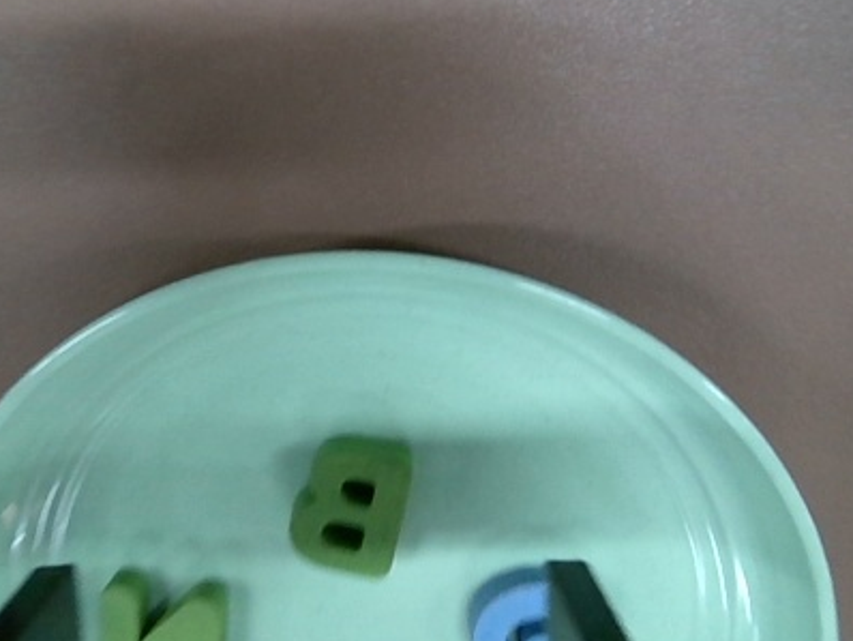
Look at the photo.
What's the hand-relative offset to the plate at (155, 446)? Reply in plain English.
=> 3.8 cm to the left, 1.7 cm up and 3.0 cm forward in the gripper frame.
